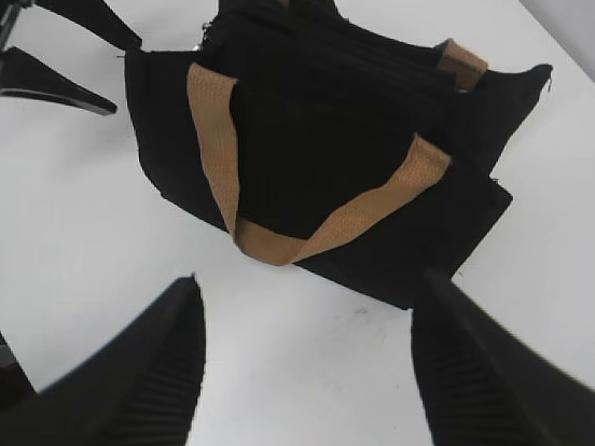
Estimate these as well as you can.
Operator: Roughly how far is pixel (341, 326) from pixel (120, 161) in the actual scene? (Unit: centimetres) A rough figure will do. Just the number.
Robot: 23
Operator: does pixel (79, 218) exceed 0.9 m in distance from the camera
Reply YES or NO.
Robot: NO
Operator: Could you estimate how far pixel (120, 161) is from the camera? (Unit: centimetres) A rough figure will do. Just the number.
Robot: 46
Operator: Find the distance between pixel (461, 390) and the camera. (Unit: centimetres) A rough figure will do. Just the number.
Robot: 9
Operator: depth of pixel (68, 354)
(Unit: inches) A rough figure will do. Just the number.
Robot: 16
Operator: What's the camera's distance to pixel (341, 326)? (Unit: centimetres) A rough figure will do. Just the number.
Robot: 43
